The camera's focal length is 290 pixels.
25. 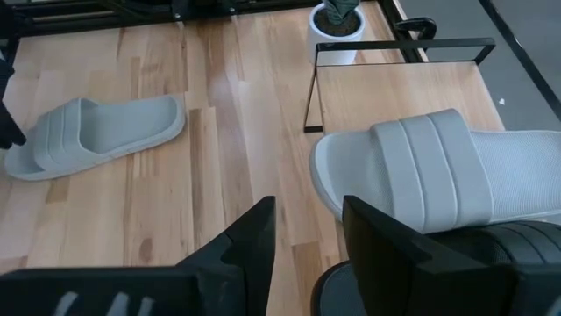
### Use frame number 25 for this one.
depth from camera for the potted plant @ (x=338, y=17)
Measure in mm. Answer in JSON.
{"value_mm": 465}

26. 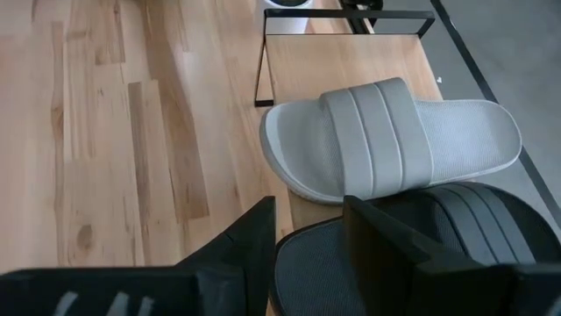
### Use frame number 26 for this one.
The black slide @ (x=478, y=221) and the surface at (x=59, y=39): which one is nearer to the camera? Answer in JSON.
{"value": "black slide @ (x=478, y=221)"}

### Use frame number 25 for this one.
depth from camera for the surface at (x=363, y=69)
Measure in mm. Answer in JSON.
{"value_mm": 338}

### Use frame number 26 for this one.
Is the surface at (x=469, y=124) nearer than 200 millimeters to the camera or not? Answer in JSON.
{"value": false}

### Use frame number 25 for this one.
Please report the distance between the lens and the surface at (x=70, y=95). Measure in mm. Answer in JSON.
{"value_mm": 497}

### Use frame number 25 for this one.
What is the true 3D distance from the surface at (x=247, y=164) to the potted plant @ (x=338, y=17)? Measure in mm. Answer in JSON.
{"value_mm": 282}

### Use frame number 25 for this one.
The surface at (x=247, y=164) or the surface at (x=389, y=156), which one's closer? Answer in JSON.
{"value": "surface at (x=389, y=156)"}

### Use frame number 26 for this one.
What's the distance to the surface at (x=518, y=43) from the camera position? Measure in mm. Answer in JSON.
{"value_mm": 1932}

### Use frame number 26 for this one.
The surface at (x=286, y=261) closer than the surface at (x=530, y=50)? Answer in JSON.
{"value": true}

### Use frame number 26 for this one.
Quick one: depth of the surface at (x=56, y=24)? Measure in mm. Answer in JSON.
{"value_mm": 459}

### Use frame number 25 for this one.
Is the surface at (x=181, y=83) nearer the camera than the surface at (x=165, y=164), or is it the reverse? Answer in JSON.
{"value": "surface at (x=165, y=164)"}

